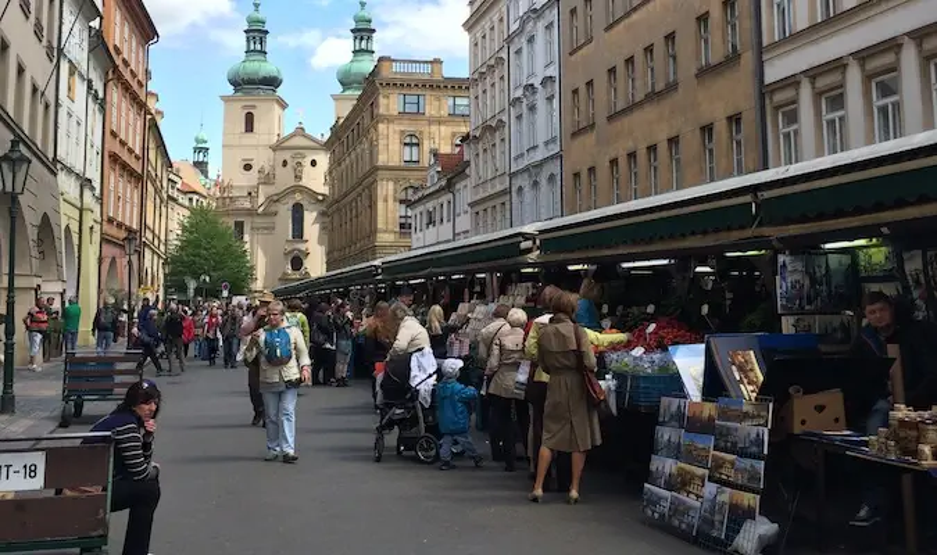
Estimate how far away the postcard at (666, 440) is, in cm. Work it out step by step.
Edges: (670, 426), (664, 457)
Physical size ≈ 25.8 cm
Size in the image = √((670 - 664)² + (457 - 426)²) = 32 px
Focal length ≈ 910 px
Distance = focal length · physical size / size in the image = 910 · 25.8 / 32 = 733.7 cm
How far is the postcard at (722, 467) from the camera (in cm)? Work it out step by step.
Edges: (723, 452), (723, 479)
Physical size ≈ 20.3 cm
Size in the image = 479 - 452 = 27 px
Distance = focal length · physical size / size in the image = 910 · 20.3 / 27 = 684.2 cm
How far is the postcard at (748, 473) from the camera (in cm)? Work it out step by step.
Edges: (749, 458), (749, 487)
Physical size ≈ 20.9 cm
Size in the image = 487 - 458 = 29 px
Distance = focal length · physical size / size in the image = 910 · 20.9 / 29 = 655.8 cm
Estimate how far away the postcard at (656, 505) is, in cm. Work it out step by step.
Edges: (656, 486), (656, 521)
Physical size ≈ 29.6 cm
Size in the image = 521 - 486 = 35 px
Distance = focal length · physical size / size in the image = 910 · 29.6 / 35 = 769.6 cm
